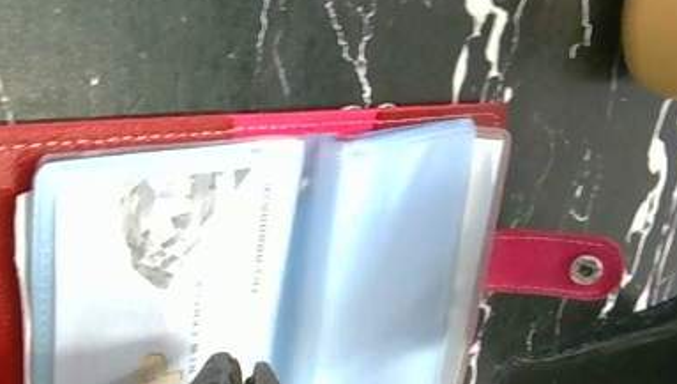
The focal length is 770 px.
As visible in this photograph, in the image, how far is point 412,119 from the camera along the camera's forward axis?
20.0 cm

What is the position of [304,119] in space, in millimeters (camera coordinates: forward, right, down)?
(171, -8, -16)

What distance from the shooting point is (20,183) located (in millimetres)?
125

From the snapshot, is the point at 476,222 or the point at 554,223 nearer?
the point at 476,222

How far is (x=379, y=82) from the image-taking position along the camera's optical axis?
0.620ft

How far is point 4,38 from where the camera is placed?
11.8 cm

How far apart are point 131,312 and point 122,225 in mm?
18

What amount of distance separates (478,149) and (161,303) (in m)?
0.105

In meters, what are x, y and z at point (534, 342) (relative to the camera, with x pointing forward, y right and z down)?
(0.304, 0.076, 0.059)

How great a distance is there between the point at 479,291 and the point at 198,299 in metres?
0.105

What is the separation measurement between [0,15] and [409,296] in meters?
0.130

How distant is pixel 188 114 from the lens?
0.149 metres

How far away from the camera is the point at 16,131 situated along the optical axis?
123mm

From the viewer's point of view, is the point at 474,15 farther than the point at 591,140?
No

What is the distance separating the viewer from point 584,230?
304 millimetres

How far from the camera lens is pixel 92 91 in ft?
0.434

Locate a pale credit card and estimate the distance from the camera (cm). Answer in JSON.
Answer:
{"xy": [170, 262], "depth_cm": 14.7}

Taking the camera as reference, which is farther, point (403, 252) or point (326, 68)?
point (403, 252)
